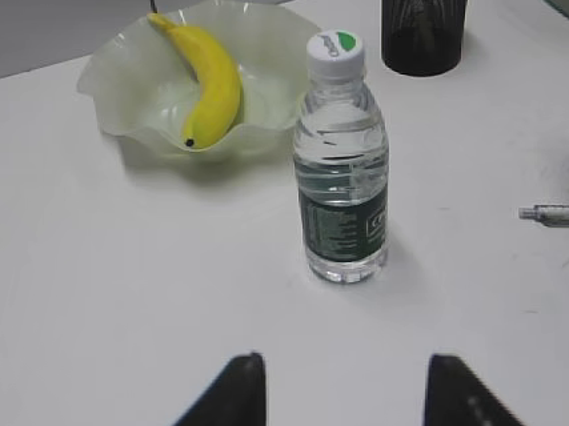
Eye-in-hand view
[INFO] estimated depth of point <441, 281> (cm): 44.2
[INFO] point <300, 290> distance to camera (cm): 45.0
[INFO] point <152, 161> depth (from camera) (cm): 56.5
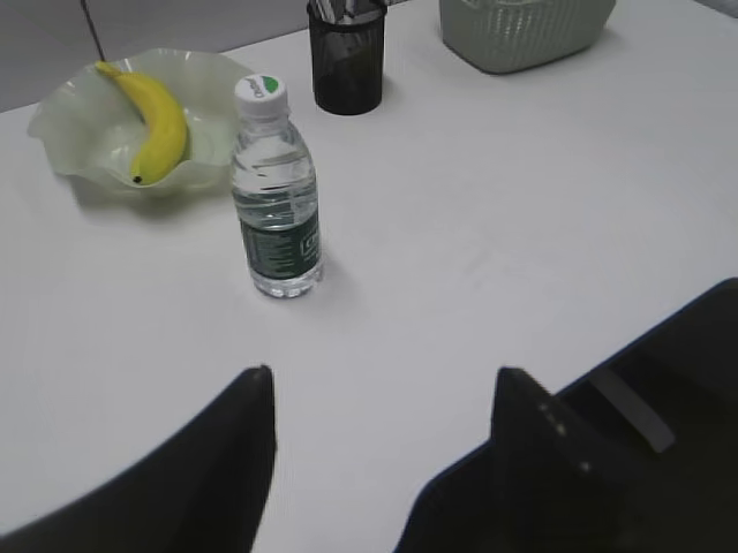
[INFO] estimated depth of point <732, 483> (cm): 108.0
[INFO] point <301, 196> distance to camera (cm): 38.1
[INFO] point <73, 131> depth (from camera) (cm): 54.7
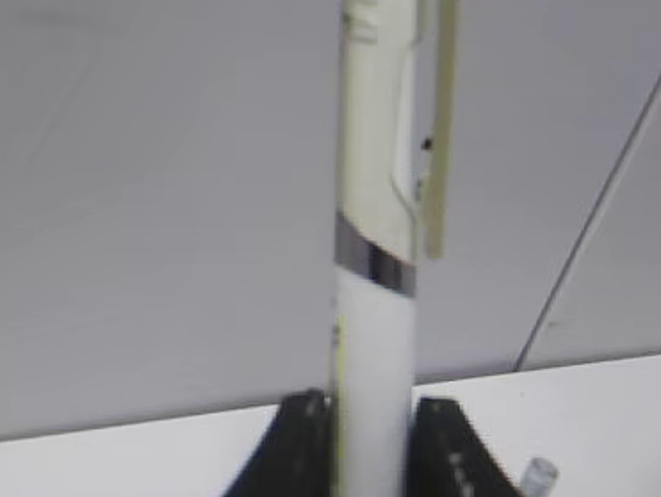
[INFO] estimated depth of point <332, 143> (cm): 27.8
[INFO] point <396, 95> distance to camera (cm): 10.9
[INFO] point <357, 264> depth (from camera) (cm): 11.1
